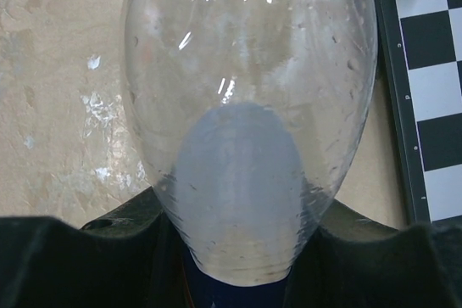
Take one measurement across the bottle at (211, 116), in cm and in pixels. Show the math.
True size ~ 17.1 cm
Edges: (127, 116), (365, 116)
Size in pixels = 365 - 127 = 238 px
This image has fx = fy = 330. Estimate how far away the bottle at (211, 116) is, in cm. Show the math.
Distance from the camera = focal length * true size / size in pixels = 330 * 17.1 / 238 = 23.7 cm
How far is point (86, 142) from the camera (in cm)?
23.0
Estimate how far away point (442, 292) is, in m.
0.030
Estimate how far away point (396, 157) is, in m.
0.247
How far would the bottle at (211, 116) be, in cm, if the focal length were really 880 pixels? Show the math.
Distance from the camera = focal length * true size / size in pixels = 880 * 17.1 / 238 = 63.2 cm
